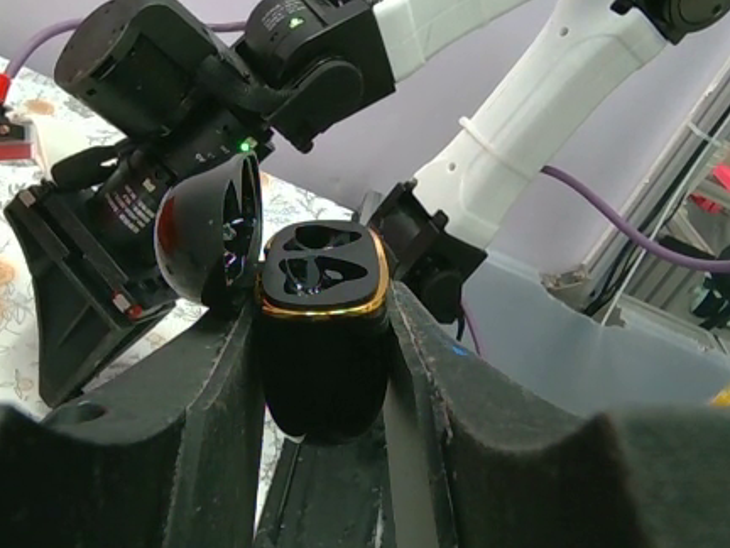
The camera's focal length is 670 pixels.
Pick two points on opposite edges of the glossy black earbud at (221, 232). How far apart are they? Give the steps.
True span ~ 2.0 cm
Edge pixels: (154, 232), (261, 232)
Span in pixels = 261 - 154 = 107 px
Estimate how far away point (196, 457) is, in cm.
6.6
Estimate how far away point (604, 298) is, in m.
0.80
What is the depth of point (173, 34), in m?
0.33
